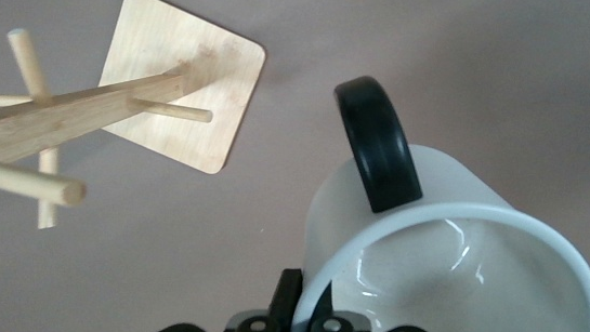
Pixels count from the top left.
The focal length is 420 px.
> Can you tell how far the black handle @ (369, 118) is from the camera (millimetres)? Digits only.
113
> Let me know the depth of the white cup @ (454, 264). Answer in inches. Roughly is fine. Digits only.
8
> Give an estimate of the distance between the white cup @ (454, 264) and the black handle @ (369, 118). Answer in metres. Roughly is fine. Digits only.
0.12
